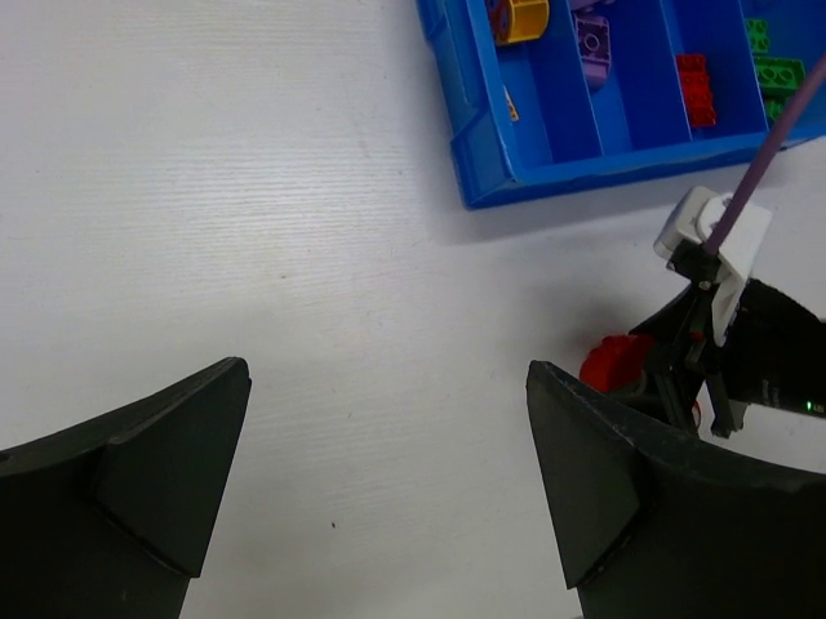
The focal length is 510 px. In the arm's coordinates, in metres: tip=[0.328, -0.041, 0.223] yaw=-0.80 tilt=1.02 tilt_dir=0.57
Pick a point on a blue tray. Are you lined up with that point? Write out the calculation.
Blue tray: at (577, 138)
Where the gripper would land if lowered straight down: (304, 367)
Offset right in the picture ≈ 0.193 m
Offset up in the picture ≈ 0.170 m
Picture right, in the arm's axes = (cos(yaw), sin(yaw)) = (cos(-0.80), sin(-0.80)) = (0.697, -0.717)
Picture up, in the arm's axes = (-sin(yaw), cos(yaw)) = (0.717, 0.697)
Move = offset right × picture right + offset up × picture up = 0.193 × (0.697, -0.717) + 0.170 × (0.717, 0.697) = (0.256, -0.020) m
Goal = tip + move = (0.328, -0.041) + (0.256, -0.020) = (0.584, -0.061) m
Distance to move = √(0.256² + (-0.020)²) = 0.257 m
Lined up (within 0.02 m)? 0.257 ≥ 0.02, so no
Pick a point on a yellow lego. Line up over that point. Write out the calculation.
Yellow lego: at (518, 19)
Where the gripper would land if lowered straight down: (304, 367)
Offset right in the picture ≈ 0.143 m
Offset up in the picture ≈ 0.254 m
Picture right, in the arm's axes = (cos(yaw), sin(yaw)) = (cos(-0.80), sin(-0.80)) = (0.697, -0.717)
Picture up, in the arm's axes = (-sin(yaw), cos(yaw)) = (0.717, 0.697)
Move = offset right × picture right + offset up × picture up = 0.143 × (0.697, -0.717) + 0.254 × (0.717, 0.697) = (0.282, 0.075) m
Goal = tip + move = (0.328, -0.041) + (0.282, 0.075) = (0.610, 0.034) m
Distance to move = √(0.282² + 0.075²) = 0.292 m
Already lined up (within 0.02 m)? 0.292 ≥ 0.02, so no
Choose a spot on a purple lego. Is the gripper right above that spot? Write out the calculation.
Purple lego: at (591, 26)
Where the gripper would land if lowered straight down: (304, 367)
Offset right in the picture ≈ 0.218 m
Offset up in the picture ≈ 0.273 m
Picture right, in the arm's axes = (cos(yaw), sin(yaw)) = (cos(-0.80), sin(-0.80)) = (0.697, -0.717)
Picture up, in the arm's axes = (-sin(yaw), cos(yaw)) = (0.717, 0.697)
Move = offset right × picture right + offset up × picture up = 0.218 × (0.697, -0.717) + 0.273 × (0.717, 0.697) = (0.348, 0.034) m
Goal = tip + move = (0.328, -0.041) + (0.348, 0.034) = (0.676, -0.007) m
Distance to move = √(0.348² + 0.034²) = 0.350 m
Lined up (within 0.02 m)? 0.350 ≥ 0.02, so no
